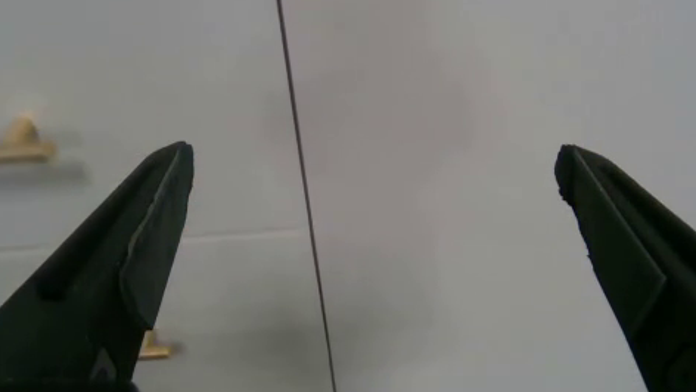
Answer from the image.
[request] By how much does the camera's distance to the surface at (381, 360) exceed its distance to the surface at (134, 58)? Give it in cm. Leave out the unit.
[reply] 30.7
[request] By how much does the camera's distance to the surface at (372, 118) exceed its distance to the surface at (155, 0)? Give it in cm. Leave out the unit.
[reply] 6.4
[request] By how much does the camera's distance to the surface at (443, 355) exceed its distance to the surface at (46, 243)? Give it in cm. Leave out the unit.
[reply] 20.7
